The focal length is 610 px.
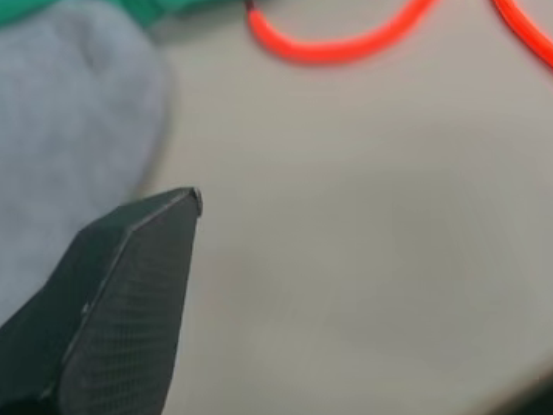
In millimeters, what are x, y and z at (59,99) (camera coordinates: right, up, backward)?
(-61, 31, -178)

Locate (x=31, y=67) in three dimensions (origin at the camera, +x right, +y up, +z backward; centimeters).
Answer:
(-7.2, 4.2, -18.6)

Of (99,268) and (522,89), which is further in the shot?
(522,89)

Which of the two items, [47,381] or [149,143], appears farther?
[149,143]

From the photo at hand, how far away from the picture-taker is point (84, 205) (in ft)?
0.517

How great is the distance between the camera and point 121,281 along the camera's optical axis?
72 millimetres

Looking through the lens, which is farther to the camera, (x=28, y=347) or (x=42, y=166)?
(x=42, y=166)

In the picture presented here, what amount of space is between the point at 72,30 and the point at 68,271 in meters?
0.139

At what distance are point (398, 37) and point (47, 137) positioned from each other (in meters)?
0.102

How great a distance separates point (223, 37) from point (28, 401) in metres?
0.140

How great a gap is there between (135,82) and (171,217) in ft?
0.315

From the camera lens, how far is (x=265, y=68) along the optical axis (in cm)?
17.5

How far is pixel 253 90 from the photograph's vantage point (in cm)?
17.2

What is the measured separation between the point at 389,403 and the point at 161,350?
6.4 centimetres

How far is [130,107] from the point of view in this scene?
172 mm

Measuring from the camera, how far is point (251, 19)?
18.6 centimetres

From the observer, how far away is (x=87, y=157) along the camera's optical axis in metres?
0.166

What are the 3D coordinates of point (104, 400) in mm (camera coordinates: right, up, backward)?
(-17, -20, -66)

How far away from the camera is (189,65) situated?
17.8 cm

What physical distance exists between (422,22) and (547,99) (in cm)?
4.4

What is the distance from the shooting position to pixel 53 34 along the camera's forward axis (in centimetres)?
19.1
